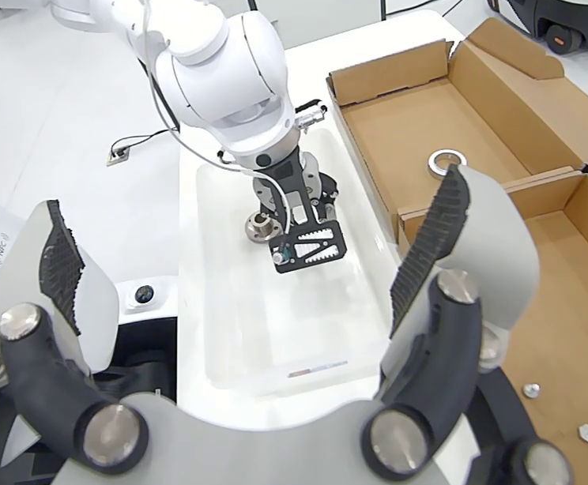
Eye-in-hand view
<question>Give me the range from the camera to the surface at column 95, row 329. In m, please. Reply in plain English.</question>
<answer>The depth of the surface at column 95, row 329 is 0.514m.</answer>
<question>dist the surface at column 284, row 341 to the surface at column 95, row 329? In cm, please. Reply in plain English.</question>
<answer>Going straight from the surface at column 284, row 341 to the surface at column 95, row 329 covers 25.9cm.</answer>
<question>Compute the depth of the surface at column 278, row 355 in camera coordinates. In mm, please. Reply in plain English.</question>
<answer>Looking through the camera, the surface at column 278, row 355 is about 461mm away.</answer>
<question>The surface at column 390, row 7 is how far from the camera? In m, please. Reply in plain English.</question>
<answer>From where the picture was taken, the surface at column 390, row 7 is about 2.036m away.</answer>
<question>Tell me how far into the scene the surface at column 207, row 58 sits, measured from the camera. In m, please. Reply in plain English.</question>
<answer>The surface at column 207, row 58 has a depth from the camera of 0.276m.</answer>
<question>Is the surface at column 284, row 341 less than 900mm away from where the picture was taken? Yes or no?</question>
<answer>yes</answer>
